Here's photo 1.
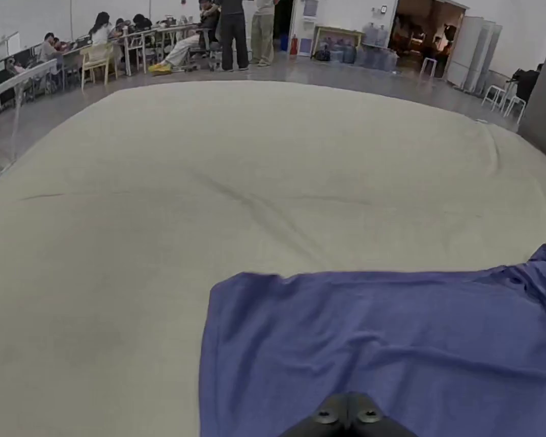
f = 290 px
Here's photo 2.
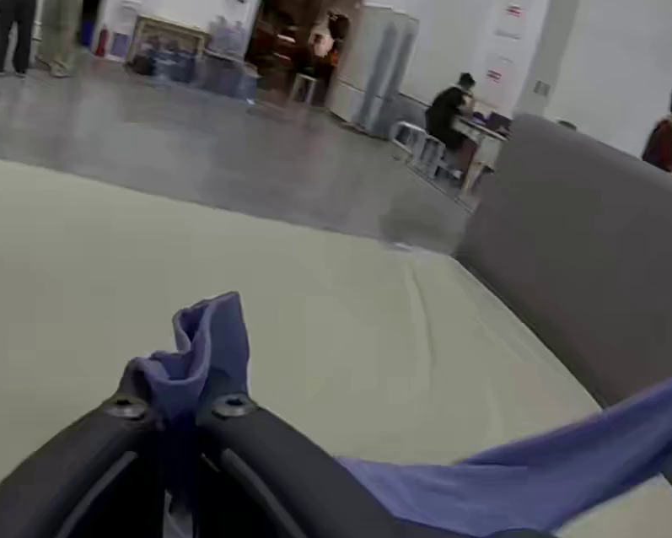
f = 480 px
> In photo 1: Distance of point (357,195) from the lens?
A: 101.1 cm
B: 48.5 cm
B
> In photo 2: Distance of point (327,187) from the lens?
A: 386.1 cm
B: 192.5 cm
A
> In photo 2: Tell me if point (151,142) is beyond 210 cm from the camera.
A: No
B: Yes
B
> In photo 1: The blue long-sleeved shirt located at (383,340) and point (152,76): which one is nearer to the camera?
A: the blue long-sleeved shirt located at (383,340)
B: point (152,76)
A
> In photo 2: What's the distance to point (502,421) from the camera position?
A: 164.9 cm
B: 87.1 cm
B
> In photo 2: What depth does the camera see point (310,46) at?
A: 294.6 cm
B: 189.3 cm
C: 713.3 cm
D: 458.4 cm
C
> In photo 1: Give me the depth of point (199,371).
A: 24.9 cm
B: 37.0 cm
A
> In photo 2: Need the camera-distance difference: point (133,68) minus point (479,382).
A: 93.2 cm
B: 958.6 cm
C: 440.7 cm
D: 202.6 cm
C
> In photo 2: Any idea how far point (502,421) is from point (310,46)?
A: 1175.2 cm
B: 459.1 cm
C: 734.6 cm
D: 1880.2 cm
C
